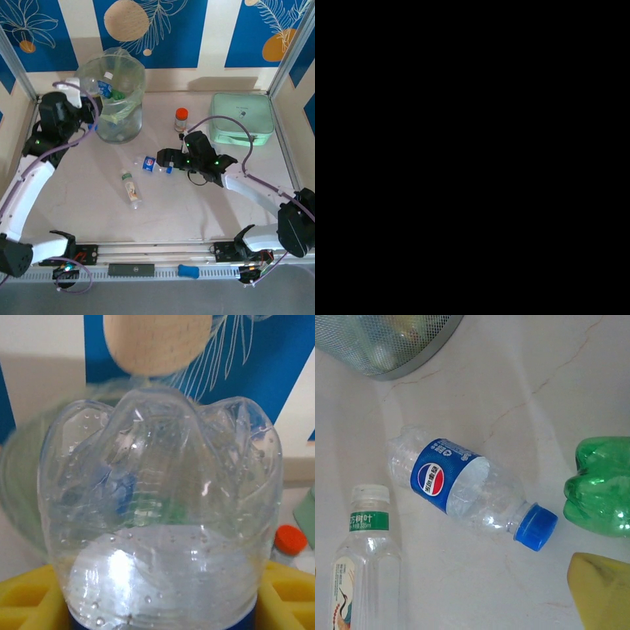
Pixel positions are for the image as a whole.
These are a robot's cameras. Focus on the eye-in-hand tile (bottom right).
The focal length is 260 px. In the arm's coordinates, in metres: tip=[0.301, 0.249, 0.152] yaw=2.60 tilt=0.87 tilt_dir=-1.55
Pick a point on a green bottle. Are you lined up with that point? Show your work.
Green bottle: at (610, 489)
Where the gripper would land if lowered straight down: (532, 548)
Error right in the picture ~ 0.057 m
Error up in the picture ~ 0.035 m
Picture right, in the arm's axes = (cos(yaw), sin(yaw)) = (cos(2.60), sin(2.60)) = (-0.857, 0.516)
Picture up, in the arm's axes = (-sin(yaw), cos(yaw)) = (-0.516, -0.857)
Move = error right * picture right + error up * picture up = 0.057 * (-0.857, 0.516) + 0.035 * (-0.516, -0.857) = (-0.067, -0.001) m
Target = tip + move = (0.301, 0.249) + (-0.067, -0.001) = (0.234, 0.248) m
Distance to move = sqrt((-0.067)**2 + (-0.001)**2) = 0.067 m
Lined up (within 0.02 m)? 0.067 >= 0.02, so no
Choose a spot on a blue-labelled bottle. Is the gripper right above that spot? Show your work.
Blue-labelled bottle: at (458, 486)
Where the gripper would land if lowered straight down: (532, 548)
Error right in the picture ~ -0.036 m
Error up in the picture ~ 0.046 m
Picture right, in the arm's axes = (cos(yaw), sin(yaw)) = (cos(2.60), sin(2.60)) = (-0.857, 0.516)
Picture up, in the arm's axes = (-sin(yaw), cos(yaw)) = (-0.516, -0.857)
Move = error right * picture right + error up * picture up = -0.036 * (-0.857, 0.516) + 0.046 * (-0.516, -0.857) = (0.007, -0.058) m
Target = tip + move = (0.301, 0.249) + (0.007, -0.058) = (0.308, 0.191) m
Distance to move = sqrt(0.007**2 + (-0.058)**2) = 0.058 m
Lined up (within 0.02 m)? 0.058 >= 0.02, so no
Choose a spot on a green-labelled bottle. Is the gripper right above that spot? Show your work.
Green-labelled bottle: at (366, 564)
Where the gripper would land if lowered straight down: (532, 548)
Error right in the picture ~ -0.136 m
Error up in the picture ~ -0.016 m
Picture right, in the arm's axes = (cos(yaw), sin(yaw)) = (cos(2.60), sin(2.60)) = (-0.857, 0.516)
Picture up, in the arm's axes = (-sin(yaw), cos(yaw)) = (-0.516, -0.857)
Move = error right * picture right + error up * picture up = -0.136 * (-0.857, 0.516) + (-0.016) * (-0.516, -0.857) = (0.125, -0.056) m
Target = tip + move = (0.301, 0.249) + (0.125, -0.056) = (0.426, 0.193) m
Distance to move = sqrt(0.125**2 + (-0.056)**2) = 0.137 m
Lined up (within 0.02 m)? 0.137 >= 0.02, so no
